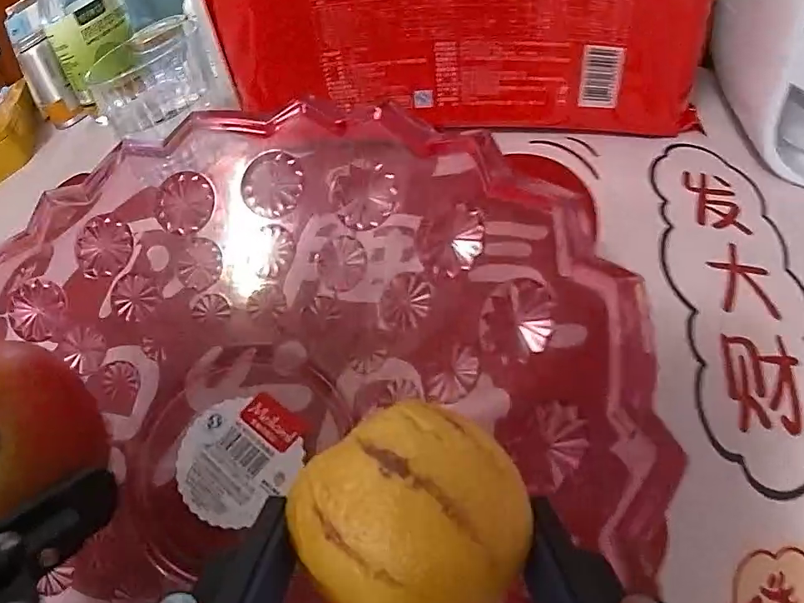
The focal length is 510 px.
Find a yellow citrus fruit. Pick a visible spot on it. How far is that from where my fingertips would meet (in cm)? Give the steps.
Where the fingertips would meet: at (410, 515), depth ≈ 12.9 cm
Yellow citrus fruit: at (409, 523), depth ≈ 9.0 cm
Forward = object depth - fingertip depth = 9.0 - 12.9 = -3.9 cm
Right of the fingertips ≈ 0.0 cm
Down from the fingertips ≈ -1.0 cm
Distance = √(forward² + right² + down²) = √((-3.9)² + 0.0² + (-1.0)²) = 4.0 cm
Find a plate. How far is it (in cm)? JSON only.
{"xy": [14, 269], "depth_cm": 17.7}
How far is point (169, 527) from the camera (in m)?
0.18
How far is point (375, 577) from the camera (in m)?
0.09
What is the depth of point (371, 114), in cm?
18.3
